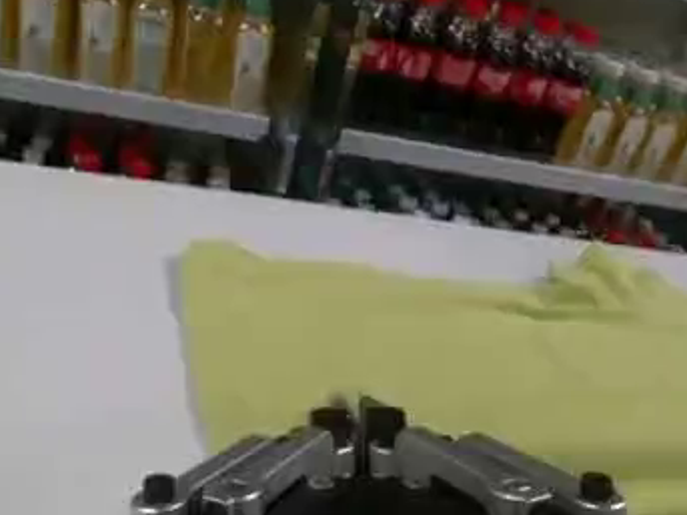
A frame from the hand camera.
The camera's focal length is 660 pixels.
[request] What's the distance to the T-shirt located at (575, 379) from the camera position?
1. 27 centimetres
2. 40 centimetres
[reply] 2.
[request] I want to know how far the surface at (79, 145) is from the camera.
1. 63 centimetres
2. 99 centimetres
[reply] 2.
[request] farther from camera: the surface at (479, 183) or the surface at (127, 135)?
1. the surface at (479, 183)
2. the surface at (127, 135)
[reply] 1.
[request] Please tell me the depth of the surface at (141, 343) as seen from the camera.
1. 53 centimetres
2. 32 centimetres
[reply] 2.
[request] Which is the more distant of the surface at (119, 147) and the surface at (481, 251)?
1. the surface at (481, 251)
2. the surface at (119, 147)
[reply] 2.
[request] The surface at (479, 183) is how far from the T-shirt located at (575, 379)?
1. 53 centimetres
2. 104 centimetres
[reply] 2.
